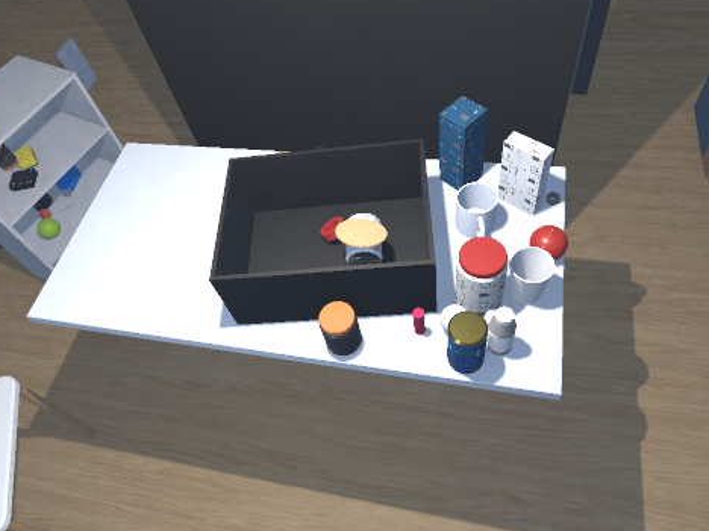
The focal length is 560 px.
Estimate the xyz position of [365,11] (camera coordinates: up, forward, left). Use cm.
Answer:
(60.7, 134.9, -2.7)

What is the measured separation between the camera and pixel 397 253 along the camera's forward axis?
118.2 cm

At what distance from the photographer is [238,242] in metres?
1.157

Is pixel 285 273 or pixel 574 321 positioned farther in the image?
pixel 574 321

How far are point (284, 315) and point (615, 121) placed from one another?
1.954 m

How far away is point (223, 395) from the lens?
6.427ft

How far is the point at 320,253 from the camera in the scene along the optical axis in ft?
3.964

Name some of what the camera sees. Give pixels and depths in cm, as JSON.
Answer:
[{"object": "mug", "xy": [476, 201], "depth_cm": 120.2}, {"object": "bottle", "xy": [502, 332], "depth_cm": 96.0}, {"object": "coaster", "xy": [361, 233], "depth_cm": 109.9}, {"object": "jar", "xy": [340, 329], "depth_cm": 99.3}]

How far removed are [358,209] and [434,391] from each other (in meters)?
0.853

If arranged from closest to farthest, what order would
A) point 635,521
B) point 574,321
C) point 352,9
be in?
1. point 352,9
2. point 635,521
3. point 574,321

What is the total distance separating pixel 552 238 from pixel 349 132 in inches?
31.79

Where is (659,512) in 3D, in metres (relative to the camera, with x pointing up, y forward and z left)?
(-0.692, 1.590, -0.855)

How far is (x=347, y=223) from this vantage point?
3.702 feet

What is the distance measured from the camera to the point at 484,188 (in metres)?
1.160

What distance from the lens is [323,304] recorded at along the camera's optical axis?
107.2 cm

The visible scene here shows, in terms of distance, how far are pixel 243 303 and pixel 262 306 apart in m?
0.038

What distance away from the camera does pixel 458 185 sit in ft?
4.071

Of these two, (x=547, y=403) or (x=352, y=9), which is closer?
(x=352, y=9)
